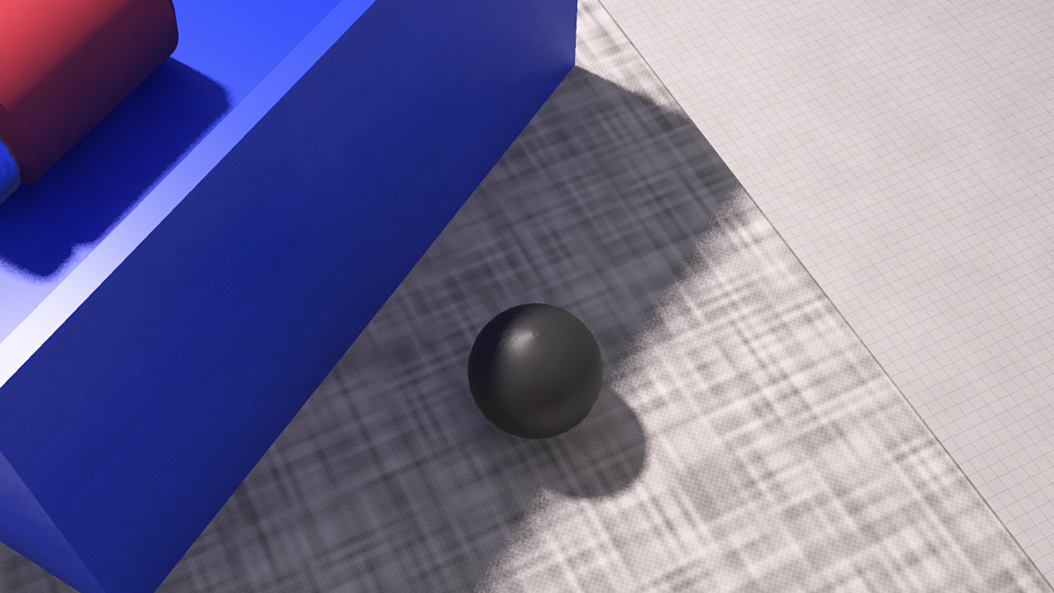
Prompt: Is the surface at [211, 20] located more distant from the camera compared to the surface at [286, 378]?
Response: yes

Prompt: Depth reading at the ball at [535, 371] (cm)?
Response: roughly 35.4 cm

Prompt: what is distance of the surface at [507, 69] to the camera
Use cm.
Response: roughly 42.1 cm

